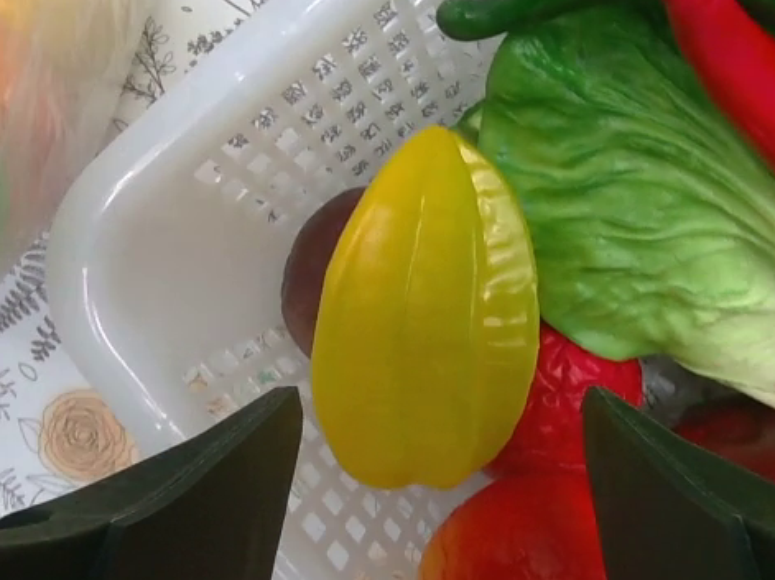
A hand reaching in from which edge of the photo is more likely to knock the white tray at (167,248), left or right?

left

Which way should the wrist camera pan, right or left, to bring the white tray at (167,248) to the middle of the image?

left

